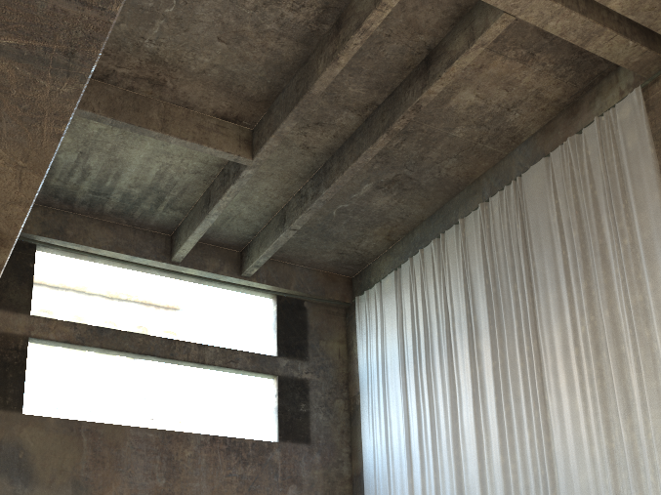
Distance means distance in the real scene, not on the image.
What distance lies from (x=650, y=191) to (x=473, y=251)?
379 centimetres

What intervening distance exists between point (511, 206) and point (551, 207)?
3.21 ft

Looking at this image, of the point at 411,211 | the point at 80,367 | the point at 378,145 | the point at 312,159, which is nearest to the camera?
the point at 378,145

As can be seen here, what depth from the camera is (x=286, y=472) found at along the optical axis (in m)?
16.2

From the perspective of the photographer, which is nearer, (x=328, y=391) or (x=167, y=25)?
(x=167, y=25)

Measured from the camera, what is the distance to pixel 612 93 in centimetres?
1279

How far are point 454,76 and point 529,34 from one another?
1.20m

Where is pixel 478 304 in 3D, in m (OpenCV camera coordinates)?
(2.46, 0.92, 14.17)

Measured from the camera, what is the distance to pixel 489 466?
12912 millimetres

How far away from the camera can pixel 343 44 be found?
38.1 ft

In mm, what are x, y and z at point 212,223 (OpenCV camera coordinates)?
(-2043, -395, 15376)

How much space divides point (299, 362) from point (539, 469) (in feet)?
21.8

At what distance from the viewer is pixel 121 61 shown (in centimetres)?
1259

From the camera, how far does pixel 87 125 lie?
1383 centimetres

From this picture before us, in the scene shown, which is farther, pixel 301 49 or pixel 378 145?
pixel 378 145

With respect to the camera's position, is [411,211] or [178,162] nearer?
[178,162]

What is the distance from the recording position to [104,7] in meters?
3.88

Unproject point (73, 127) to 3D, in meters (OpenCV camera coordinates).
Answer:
(-3.89, -1.77, 13.86)

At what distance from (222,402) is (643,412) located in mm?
34473

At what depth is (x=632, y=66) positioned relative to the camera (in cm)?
1197

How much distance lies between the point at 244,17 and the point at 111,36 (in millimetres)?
1804

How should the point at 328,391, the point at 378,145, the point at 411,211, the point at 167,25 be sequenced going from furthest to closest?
1. the point at 328,391
2. the point at 411,211
3. the point at 378,145
4. the point at 167,25

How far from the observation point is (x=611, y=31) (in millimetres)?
11386
